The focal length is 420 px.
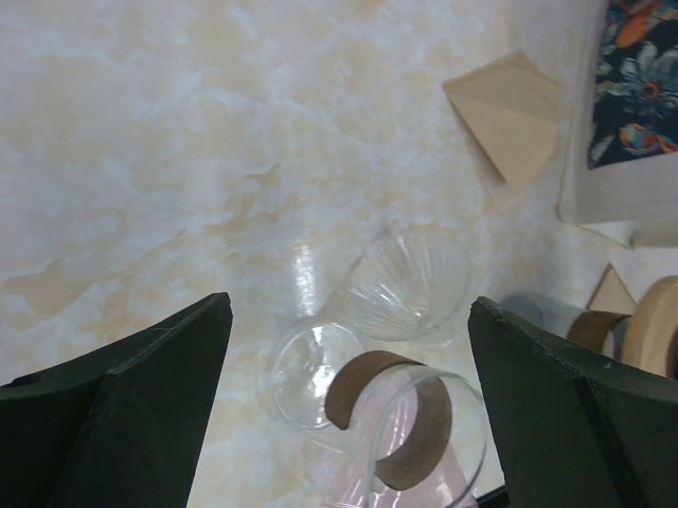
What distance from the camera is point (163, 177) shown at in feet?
0.86

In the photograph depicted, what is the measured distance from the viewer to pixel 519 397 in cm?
10.5

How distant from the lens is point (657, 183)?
0.37 metres

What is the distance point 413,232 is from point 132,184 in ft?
0.71

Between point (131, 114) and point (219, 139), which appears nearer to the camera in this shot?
point (131, 114)

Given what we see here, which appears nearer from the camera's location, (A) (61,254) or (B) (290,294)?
(A) (61,254)

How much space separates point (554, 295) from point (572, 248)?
0.192 feet

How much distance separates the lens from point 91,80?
0.806 ft

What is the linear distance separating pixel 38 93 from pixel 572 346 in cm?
29.0

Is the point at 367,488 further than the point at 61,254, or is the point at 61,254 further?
the point at 61,254

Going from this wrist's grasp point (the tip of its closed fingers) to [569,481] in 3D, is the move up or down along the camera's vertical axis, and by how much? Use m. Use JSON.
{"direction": "down", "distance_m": 0.025}

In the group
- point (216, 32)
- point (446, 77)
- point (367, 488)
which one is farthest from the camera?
point (446, 77)

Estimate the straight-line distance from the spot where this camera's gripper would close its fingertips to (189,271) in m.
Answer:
0.16

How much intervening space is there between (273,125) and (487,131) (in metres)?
0.19

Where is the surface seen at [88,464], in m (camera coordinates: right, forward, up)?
(-0.044, 0.071, -0.036)

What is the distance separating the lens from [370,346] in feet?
1.09

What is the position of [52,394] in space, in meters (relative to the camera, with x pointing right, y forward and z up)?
(-0.045, 0.063, -0.022)

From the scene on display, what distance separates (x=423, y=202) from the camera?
0.36 metres

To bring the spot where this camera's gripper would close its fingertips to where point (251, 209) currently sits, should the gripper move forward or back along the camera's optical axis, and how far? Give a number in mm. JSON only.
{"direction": "forward", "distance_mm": 141}

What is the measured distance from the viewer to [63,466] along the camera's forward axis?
0.216 ft

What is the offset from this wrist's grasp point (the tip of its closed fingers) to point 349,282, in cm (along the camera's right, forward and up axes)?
(0.3, 17.5, -0.2)

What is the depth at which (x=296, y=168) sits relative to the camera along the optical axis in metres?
0.30

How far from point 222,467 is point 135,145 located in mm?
220

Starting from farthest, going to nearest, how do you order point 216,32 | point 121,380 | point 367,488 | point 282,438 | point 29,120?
point 282,438
point 216,32
point 29,120
point 367,488
point 121,380

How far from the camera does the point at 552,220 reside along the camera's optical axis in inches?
17.11

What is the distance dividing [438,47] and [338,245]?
20.2 cm

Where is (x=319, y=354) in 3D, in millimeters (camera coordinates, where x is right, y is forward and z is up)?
(-19, 313, -75)
